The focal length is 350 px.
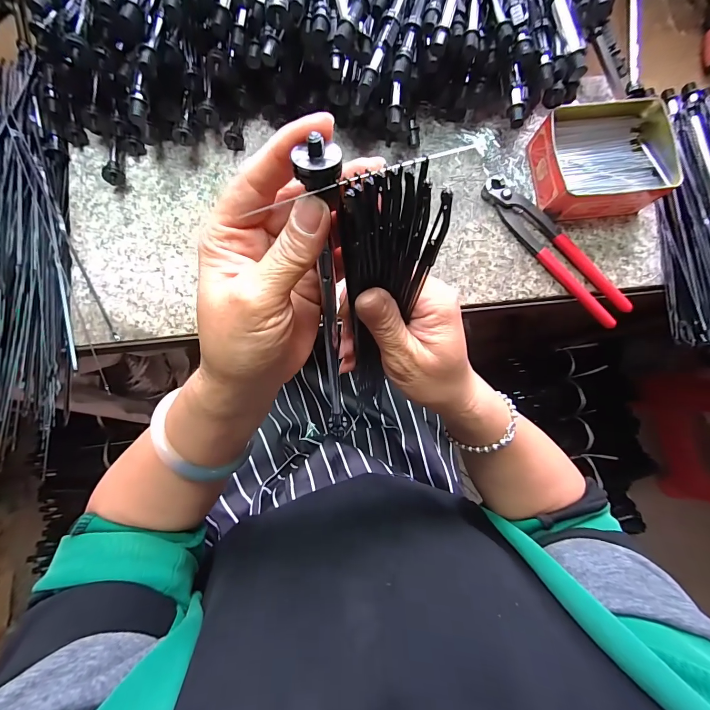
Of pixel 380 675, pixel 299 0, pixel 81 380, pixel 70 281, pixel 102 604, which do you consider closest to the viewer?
pixel 380 675

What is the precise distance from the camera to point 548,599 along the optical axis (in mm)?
228

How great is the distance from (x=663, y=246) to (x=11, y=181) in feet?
2.233

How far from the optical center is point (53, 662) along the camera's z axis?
0.559ft

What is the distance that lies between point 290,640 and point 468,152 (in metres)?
0.460

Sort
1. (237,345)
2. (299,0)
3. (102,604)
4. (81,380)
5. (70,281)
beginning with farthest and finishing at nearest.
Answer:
(81,380)
(70,281)
(299,0)
(102,604)
(237,345)

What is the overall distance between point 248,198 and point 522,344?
3.256 ft

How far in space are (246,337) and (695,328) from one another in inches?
17.36

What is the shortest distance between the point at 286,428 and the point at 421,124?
0.414 metres

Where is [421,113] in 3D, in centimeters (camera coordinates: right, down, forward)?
(7.5, -27.2, 38.8)

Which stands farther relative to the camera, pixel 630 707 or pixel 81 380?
pixel 81 380

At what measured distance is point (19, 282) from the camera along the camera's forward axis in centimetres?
34.5

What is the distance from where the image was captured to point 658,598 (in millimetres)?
220

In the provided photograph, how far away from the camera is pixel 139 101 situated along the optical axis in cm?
29.2

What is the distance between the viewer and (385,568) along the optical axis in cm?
23.9

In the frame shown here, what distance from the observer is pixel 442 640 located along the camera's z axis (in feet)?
0.652

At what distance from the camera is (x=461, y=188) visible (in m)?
0.380

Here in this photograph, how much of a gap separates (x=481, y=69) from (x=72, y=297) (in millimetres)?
470

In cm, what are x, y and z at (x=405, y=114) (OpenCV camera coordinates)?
(4.9, -23.2, 33.3)

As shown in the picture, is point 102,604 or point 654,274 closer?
point 102,604

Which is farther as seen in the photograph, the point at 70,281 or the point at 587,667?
the point at 70,281

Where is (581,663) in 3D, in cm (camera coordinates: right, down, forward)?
(12.4, 16.8, 18.9)

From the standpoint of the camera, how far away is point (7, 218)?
343 mm
